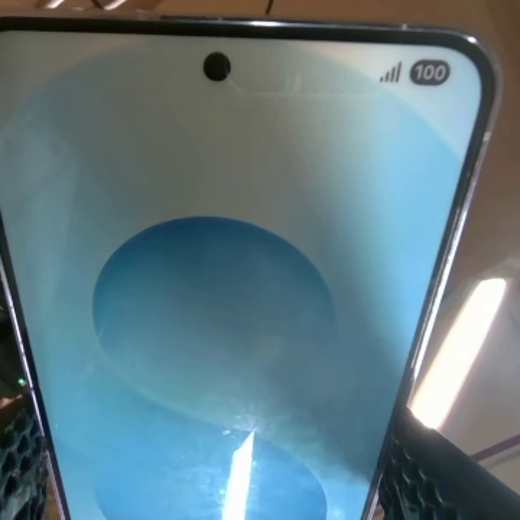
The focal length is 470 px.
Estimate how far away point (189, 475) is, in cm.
9.7
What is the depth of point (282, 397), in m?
0.087
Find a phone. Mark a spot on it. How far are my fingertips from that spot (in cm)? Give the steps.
Where the fingertips would meet: at (224, 426), depth ≈ 9.5 cm
Phone: at (230, 159), depth ≈ 6.6 cm
Forward = object depth − fingertip depth = 6.6 − 9.5 = -2.9 cm
Right of the fingertips ≈ 0.1 cm
Down from the fingertips ≈ -4.8 cm
Straight-line distance = √(forward² + right² + down²) = √((-2.9)² + 0.1² + (-4.8)²) = 5.6 cm
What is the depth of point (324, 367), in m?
0.083
